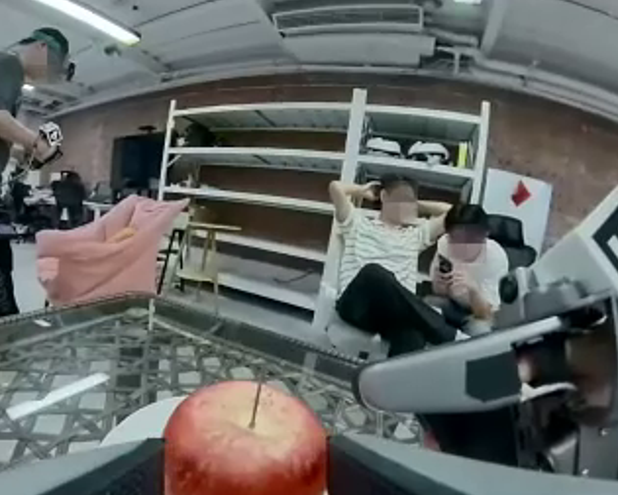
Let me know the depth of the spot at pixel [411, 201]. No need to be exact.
163 cm.

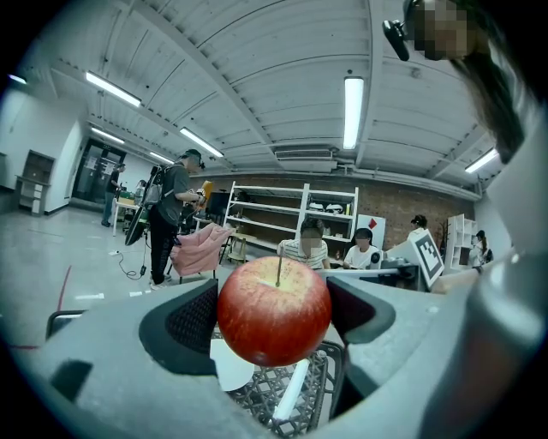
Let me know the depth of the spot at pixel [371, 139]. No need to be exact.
192 cm.

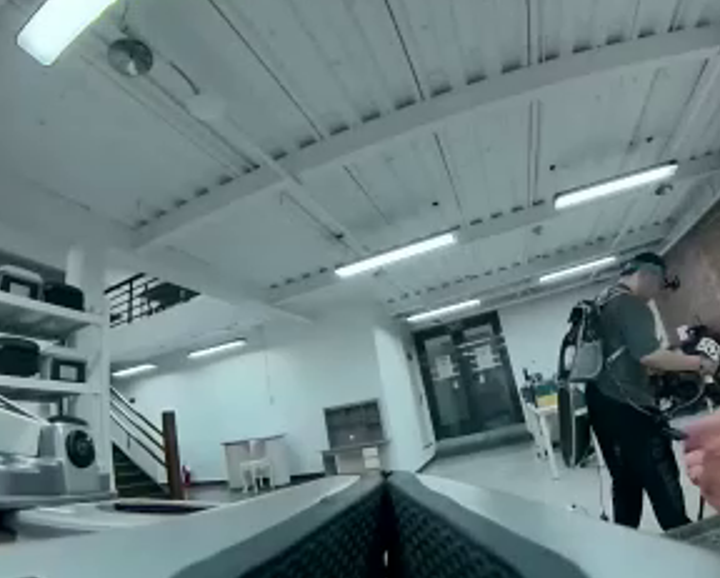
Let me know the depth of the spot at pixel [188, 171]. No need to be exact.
262 cm.

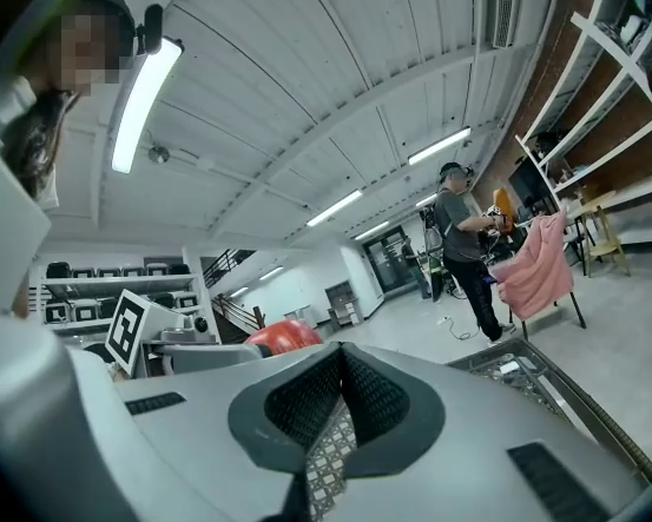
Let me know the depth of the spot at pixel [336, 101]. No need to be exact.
161 cm.

